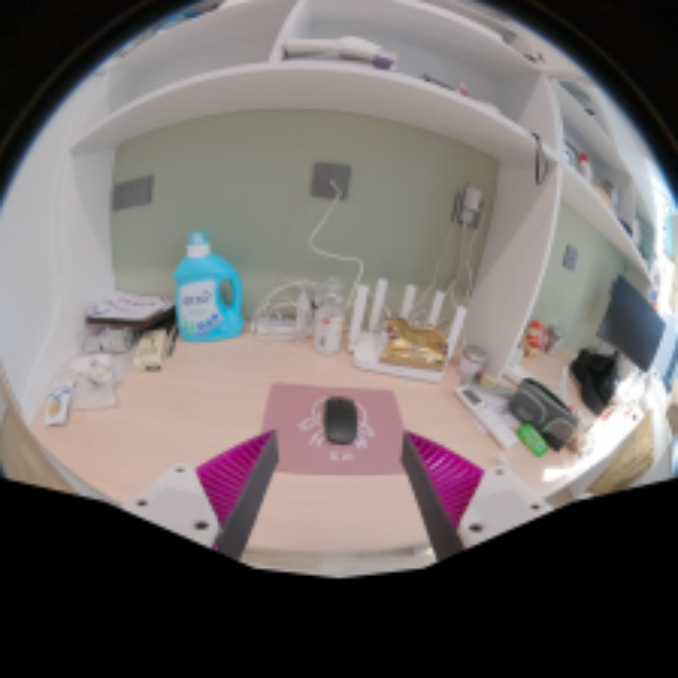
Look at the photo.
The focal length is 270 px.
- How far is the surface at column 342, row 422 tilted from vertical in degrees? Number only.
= 84
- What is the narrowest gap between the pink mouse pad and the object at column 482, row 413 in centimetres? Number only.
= 16
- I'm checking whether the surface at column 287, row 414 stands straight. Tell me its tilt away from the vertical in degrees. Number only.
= 90
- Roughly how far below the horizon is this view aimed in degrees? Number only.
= 31
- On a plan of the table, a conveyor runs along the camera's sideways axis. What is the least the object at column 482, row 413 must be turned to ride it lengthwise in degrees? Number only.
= 67
